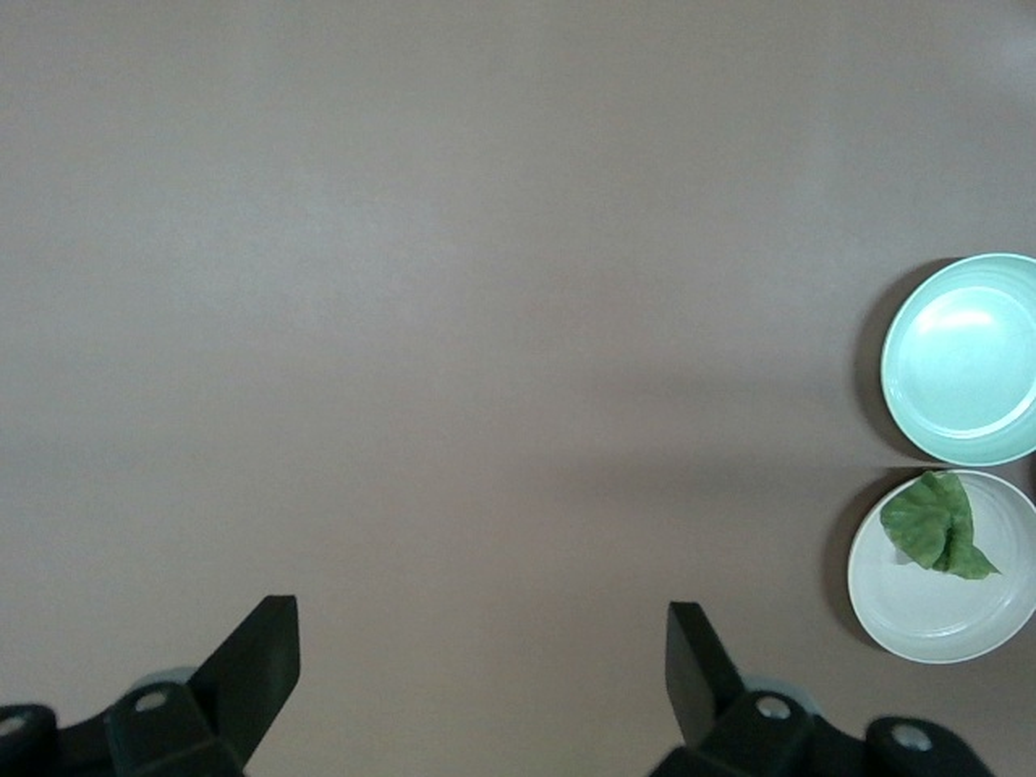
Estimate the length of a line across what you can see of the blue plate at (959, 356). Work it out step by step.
True span ≈ 19.0 cm
Opposite edges: (958, 261), (958, 463)
Apparent span = 463 − 261 = 202 px
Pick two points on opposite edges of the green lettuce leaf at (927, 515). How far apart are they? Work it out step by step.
True span ≈ 9.4 cm
Opposite edges: (914, 484), (950, 571)
Apparent span = √((950 − 914)² + (571 − 484)²) = 94 px
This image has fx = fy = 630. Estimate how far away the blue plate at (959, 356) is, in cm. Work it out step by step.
Distance = focal length × true span / apparent span = 630 × 19.0 / 202 = 59.3 cm
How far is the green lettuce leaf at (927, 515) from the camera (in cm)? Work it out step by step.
Distance = focal length × true span / apparent span = 630 × 9.4 / 94 = 63.0 cm
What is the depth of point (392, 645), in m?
0.64
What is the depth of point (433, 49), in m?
0.56
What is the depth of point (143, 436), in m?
0.60
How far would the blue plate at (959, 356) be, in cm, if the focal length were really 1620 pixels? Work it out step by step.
Distance = focal length × true span / apparent span = 1620 × 19.0 / 202 = 152.4 cm
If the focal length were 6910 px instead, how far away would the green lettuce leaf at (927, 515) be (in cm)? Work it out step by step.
Distance = focal length × true span / apparent span = 6910 × 9.4 / 94 = 691.0 cm
